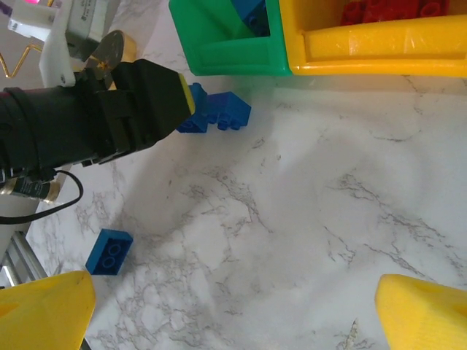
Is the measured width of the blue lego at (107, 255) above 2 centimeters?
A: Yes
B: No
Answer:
A: Yes
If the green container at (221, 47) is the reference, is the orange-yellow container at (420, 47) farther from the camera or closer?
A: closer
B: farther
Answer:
A: closer
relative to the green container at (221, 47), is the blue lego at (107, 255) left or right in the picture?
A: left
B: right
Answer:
A: left
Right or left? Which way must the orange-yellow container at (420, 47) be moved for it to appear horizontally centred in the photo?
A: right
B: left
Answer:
B: left
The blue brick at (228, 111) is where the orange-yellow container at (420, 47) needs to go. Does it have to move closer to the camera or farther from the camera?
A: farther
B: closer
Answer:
A: farther
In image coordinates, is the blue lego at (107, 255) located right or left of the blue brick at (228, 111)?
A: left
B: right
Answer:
A: left
